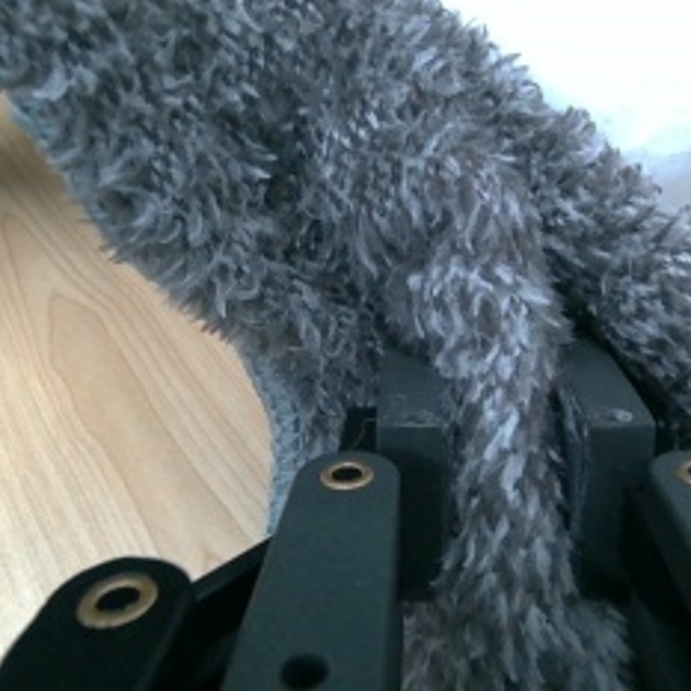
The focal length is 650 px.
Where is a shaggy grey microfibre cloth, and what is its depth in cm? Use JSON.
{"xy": [324, 164], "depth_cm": 9.0}
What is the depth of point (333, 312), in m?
0.094
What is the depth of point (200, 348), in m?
0.225
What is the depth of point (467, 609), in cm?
7.5
